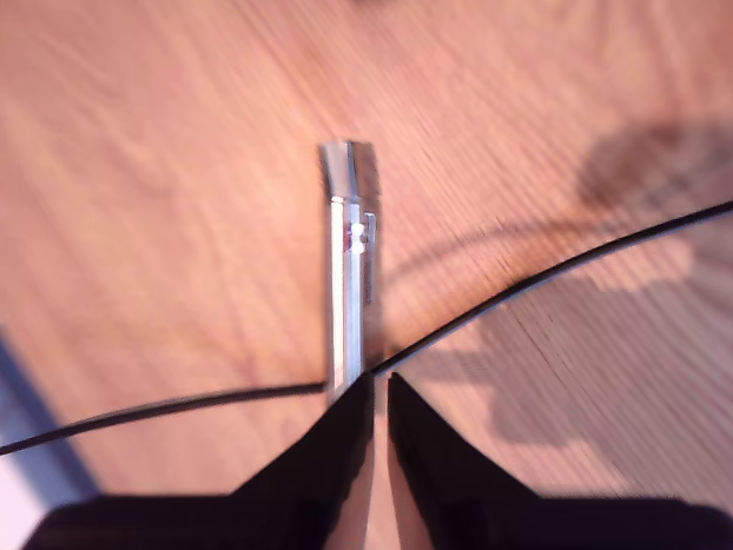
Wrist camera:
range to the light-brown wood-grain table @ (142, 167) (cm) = 22.5
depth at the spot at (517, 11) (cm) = 18.6
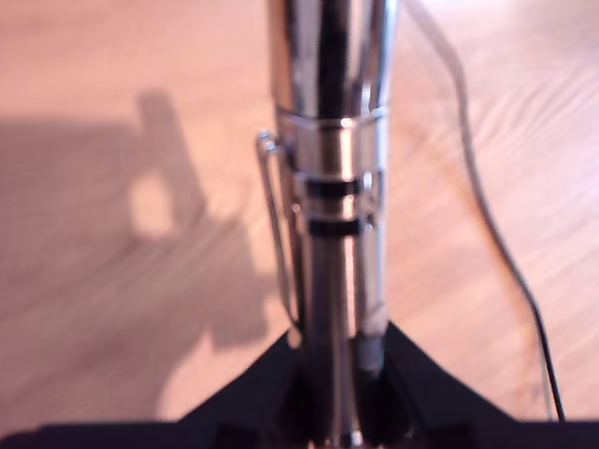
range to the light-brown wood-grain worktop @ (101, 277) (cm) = 25.0
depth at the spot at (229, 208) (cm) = 27.6
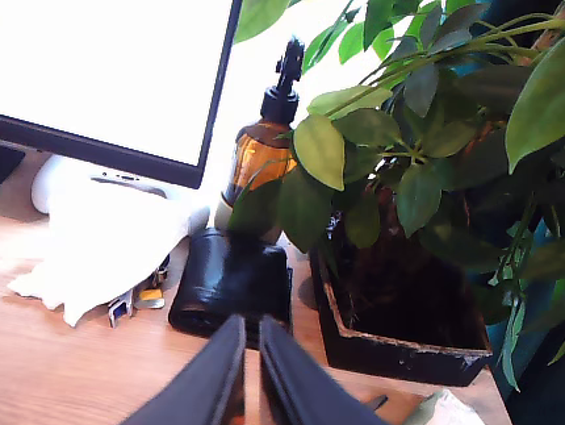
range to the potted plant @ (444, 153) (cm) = 36.8
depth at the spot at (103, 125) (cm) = 39.9
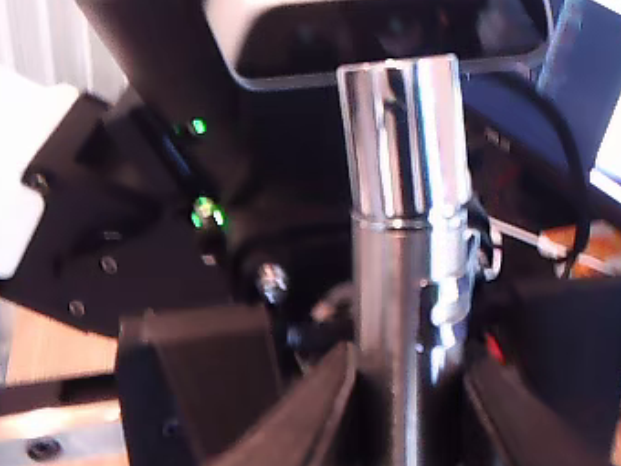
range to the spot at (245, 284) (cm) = 20.3
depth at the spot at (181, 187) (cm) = 24.9
